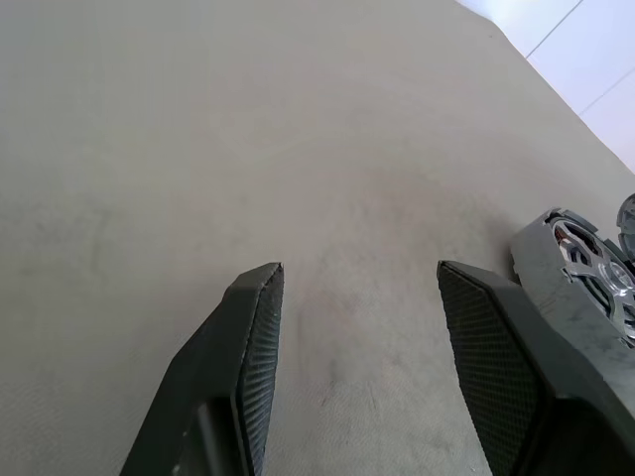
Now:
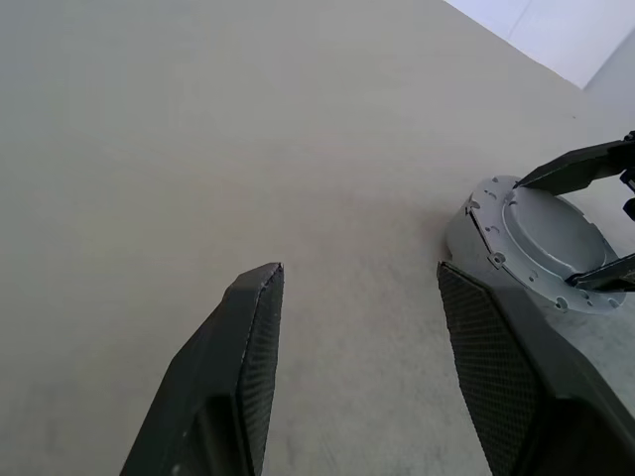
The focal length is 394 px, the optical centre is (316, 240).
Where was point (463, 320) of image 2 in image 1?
on the gripper
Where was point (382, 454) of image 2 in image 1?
hidden
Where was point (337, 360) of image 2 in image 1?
hidden
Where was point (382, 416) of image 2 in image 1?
hidden
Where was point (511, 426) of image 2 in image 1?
on the gripper
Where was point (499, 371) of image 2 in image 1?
on the gripper
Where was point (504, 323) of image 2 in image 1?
on the gripper
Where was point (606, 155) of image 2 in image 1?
out of view
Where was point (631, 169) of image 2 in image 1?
out of view
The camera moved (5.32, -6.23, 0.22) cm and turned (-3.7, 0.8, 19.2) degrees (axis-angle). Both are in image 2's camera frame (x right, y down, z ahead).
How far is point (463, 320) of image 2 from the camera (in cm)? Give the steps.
In image 1: it moves with the camera, so can't triangulate
Depth ≈ 8.7 cm
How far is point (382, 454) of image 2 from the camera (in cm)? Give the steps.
In image 1: hidden, so can't triangulate
Depth ≈ 15.1 cm
